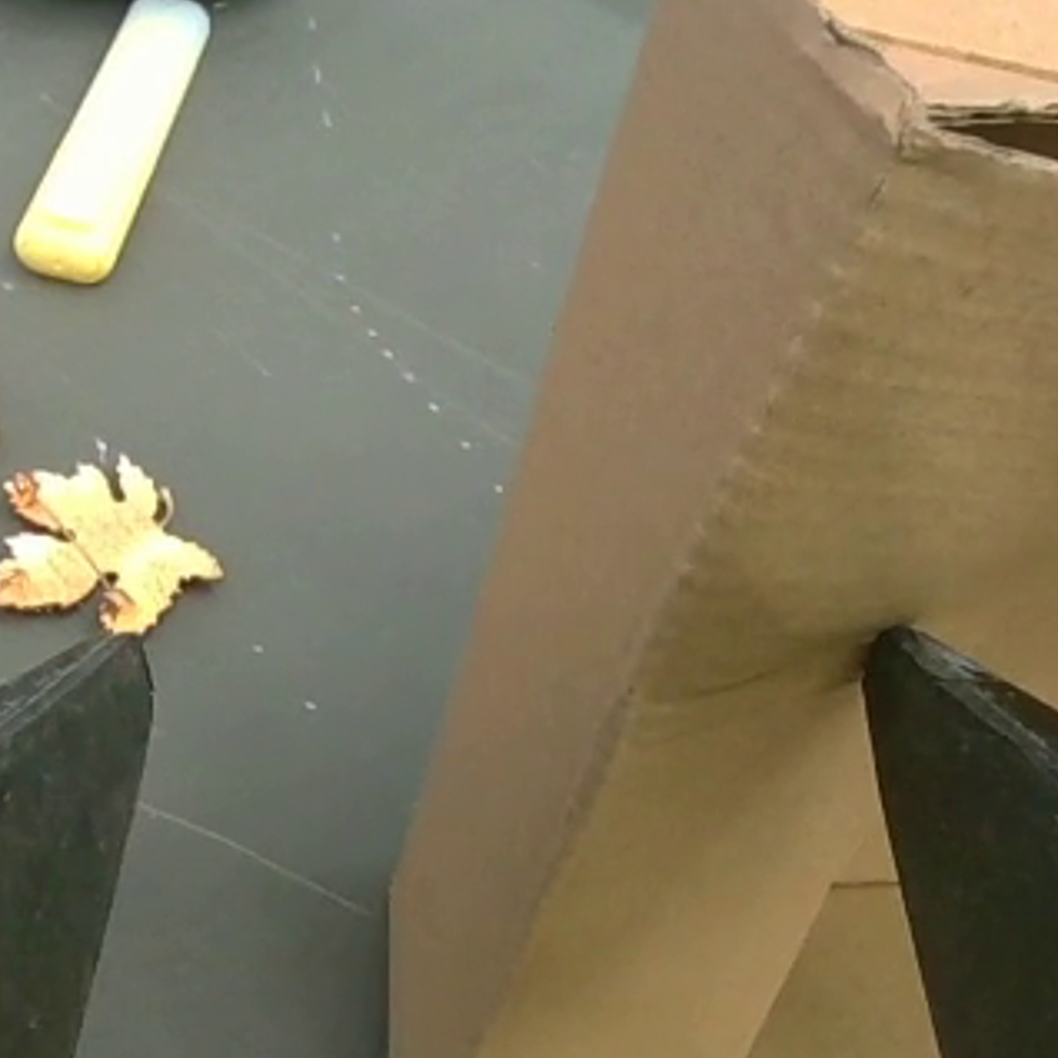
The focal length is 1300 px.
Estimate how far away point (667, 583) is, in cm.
12.2
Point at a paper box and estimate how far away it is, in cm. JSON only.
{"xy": [899, 360], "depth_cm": 10.6}
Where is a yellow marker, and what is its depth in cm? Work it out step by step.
Location: (81, 214)
Endpoints: (73, 116), (157, 158)
Size in pixels = √((157 - 73)² + (158 - 116)²) = 94 px
Real size ≈ 2.4 cm
Depth = focal length × real size / size in pixels = 1300 × 2.4 / 94 = 33.2 cm
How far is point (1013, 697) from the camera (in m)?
0.119
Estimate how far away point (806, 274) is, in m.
0.104
